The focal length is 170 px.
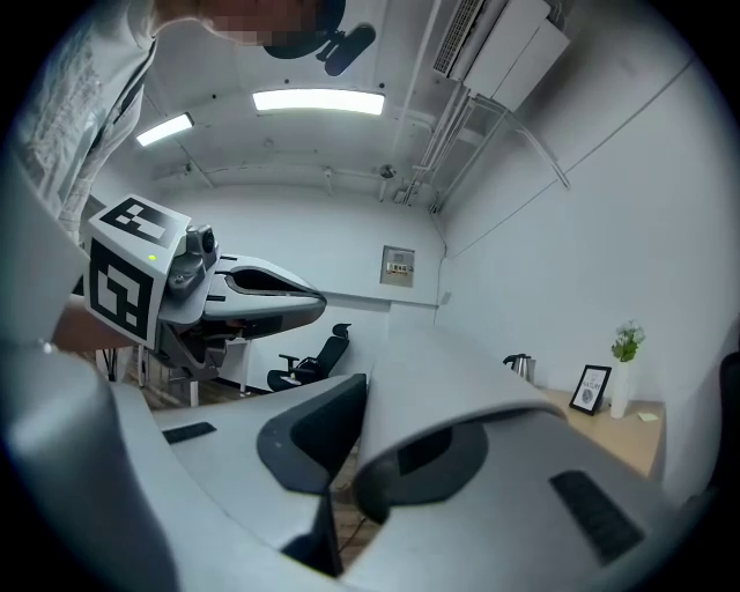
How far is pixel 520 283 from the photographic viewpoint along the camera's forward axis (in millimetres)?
1113

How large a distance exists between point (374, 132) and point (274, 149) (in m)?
1.384

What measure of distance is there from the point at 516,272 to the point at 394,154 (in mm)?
2009

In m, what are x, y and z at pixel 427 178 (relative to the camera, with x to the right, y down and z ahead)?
(0.727, -1.499, 2.032)

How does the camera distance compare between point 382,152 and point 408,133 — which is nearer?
point 408,133

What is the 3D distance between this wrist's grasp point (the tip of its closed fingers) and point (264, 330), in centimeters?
8.9

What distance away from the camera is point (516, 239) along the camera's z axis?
1167 mm

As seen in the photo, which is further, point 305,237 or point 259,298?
point 305,237

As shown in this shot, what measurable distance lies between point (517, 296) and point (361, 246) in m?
1.827

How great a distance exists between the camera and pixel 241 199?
2182 millimetres

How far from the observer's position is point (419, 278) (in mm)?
2296

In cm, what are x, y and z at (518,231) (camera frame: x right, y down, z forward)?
(118.9, -48.6, 113.9)

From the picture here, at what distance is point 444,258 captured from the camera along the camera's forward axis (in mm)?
2313

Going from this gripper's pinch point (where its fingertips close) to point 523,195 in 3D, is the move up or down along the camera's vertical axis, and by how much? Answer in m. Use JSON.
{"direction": "up", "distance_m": 0.834}

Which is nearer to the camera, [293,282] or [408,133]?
[293,282]

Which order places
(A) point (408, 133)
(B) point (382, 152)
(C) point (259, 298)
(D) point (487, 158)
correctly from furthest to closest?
(B) point (382, 152)
(A) point (408, 133)
(D) point (487, 158)
(C) point (259, 298)

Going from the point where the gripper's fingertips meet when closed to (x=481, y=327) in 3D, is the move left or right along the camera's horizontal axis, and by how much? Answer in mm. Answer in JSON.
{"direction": "right", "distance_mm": 1060}

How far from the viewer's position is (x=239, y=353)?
190.9cm

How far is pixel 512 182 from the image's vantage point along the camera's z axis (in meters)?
1.143

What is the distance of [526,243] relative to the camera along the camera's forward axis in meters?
1.060

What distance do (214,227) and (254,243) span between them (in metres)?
0.881

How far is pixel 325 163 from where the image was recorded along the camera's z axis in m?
2.095

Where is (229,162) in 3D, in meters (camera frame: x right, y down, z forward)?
(-2.226, -2.013, 1.888)

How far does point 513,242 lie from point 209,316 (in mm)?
1745

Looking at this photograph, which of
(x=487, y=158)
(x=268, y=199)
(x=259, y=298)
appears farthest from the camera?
(x=268, y=199)

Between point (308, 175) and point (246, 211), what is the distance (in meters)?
1.071

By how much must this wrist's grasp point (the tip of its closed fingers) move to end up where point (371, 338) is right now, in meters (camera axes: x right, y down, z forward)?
(-0.002, 0.533, 2.039)
